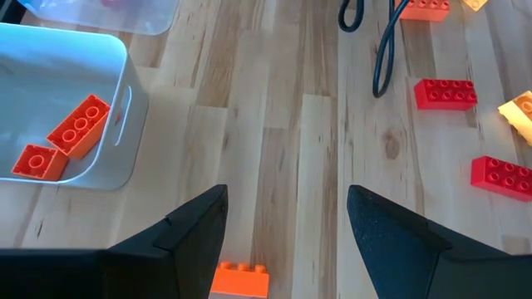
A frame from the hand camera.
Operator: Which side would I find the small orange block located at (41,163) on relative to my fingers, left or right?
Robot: left
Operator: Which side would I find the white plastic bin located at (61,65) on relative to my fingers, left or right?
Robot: left
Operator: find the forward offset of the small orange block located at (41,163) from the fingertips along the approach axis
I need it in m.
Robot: about 0.143 meters
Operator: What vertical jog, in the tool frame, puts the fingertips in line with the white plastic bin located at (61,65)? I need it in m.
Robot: 0.046 meters up
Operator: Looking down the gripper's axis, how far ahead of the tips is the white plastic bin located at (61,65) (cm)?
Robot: about 20.7 centimeters
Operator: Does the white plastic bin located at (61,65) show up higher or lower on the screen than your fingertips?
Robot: higher
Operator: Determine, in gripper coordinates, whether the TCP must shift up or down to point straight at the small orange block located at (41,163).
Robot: down
